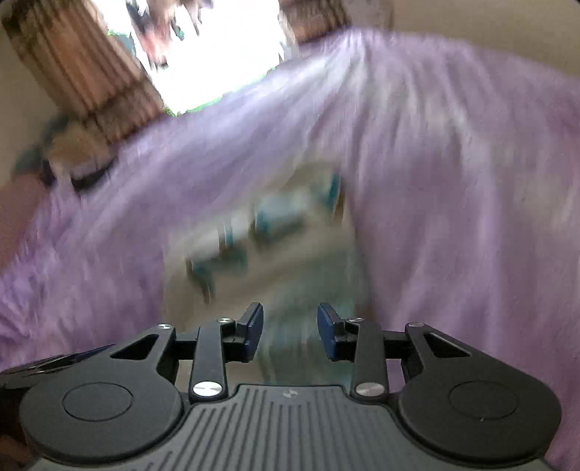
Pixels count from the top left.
farther from camera (the surface at (459, 285) vs the surface at (186, 73)): surface at (186, 73)
camera-to-surface at (316, 160) distance (m): 0.382
distance to the surface at (196, 62) minus distance to the surface at (300, 376) (m): 2.021
